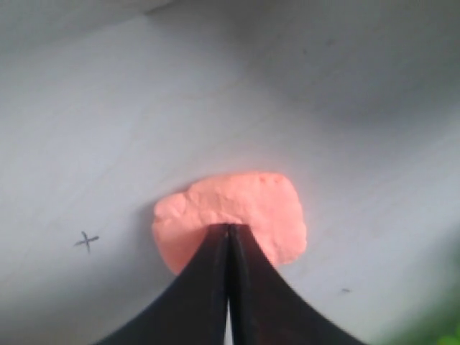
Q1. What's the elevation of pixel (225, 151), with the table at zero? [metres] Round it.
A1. Its height is 0.00 meters.

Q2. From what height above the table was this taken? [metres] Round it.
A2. The camera is at 0.12 meters.

